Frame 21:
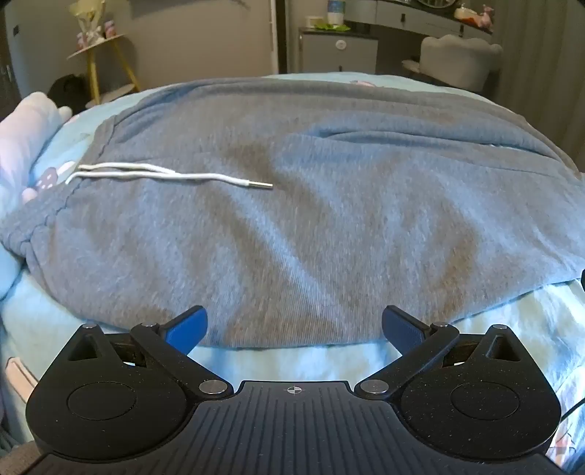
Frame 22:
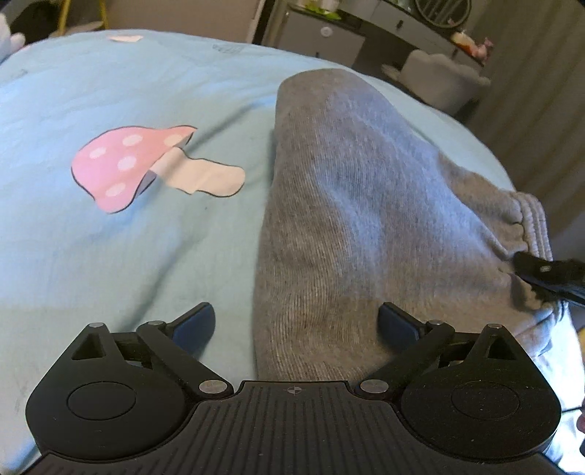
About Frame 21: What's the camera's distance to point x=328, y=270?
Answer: 22.1 cm from the camera.
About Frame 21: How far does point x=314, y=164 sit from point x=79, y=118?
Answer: Straight line: 70.5 cm.
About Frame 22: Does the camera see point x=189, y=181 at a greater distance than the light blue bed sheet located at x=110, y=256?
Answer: Yes.
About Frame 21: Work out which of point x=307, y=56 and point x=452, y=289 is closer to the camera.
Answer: Point x=452, y=289, it seems.
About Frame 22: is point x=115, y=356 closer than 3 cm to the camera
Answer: No.
